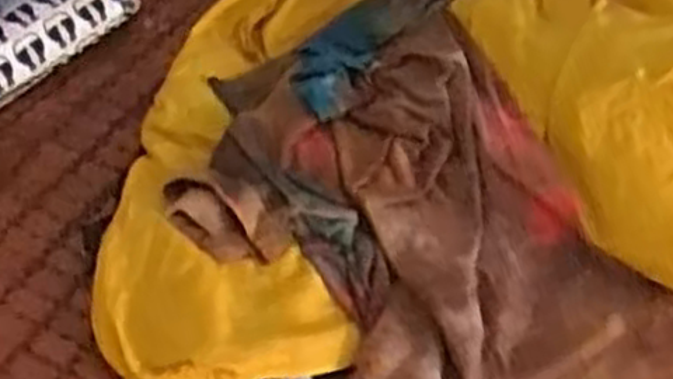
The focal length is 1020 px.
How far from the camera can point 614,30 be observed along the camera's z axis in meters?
0.696

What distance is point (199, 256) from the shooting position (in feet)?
1.947

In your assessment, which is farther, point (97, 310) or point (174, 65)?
point (174, 65)

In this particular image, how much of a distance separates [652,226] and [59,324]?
0.351 m

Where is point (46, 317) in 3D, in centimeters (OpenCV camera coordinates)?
(-16.8, 7.5, 59.5)

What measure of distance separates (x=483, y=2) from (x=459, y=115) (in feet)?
0.387

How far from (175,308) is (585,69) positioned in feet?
1.013

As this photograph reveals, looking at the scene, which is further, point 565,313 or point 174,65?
point 174,65

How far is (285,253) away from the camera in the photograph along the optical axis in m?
0.605

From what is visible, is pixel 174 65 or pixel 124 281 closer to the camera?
pixel 124 281

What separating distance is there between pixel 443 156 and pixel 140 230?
0.660 ft

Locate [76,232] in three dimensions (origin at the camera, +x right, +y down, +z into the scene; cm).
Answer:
(-16.3, 2.7, 64.1)

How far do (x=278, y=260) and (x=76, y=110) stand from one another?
0.213m

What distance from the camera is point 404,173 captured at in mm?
664

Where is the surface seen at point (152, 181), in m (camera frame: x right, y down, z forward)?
(-0.117, -0.005, 0.646)

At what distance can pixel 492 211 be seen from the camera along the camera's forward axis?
0.649m

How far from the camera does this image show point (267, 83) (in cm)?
73.2

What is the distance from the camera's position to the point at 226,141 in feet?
2.176

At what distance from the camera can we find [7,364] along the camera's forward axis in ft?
1.878

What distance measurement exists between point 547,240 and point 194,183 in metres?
0.221

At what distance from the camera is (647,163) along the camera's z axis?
629 mm
